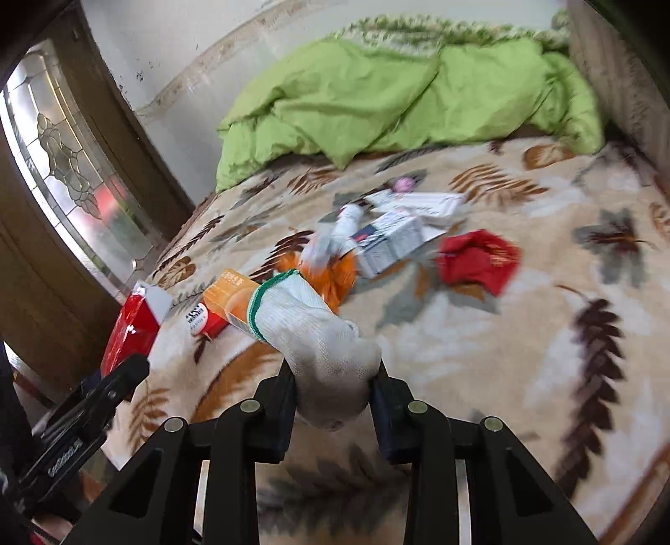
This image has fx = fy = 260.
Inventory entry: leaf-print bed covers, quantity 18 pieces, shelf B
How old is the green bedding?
I can't tell the age of the green bedding from a photo.

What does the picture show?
A black gripper holds a white knitted item with a green edge above a bed with small packages on it.

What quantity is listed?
The listed quantity is 18 pieces.

Has the crumpled red wrapper located at (478, 255) got more than 8.4 cm of space between it and the camera? Reply YES or NO.
YES

Checking: how far is the orange wrapper located at (339, 273) from my camera right now? No need to be exact.
25 cm

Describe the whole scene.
A bed with a leaf-patterned cover has boxes and colorful packages scattered on it, with bright green bedding bunched up at the back. In front, black gripper jaws hold a white knitted item with a green edge. A patterned glass panel in a dark brown frame is on the left, next to a pale wall.

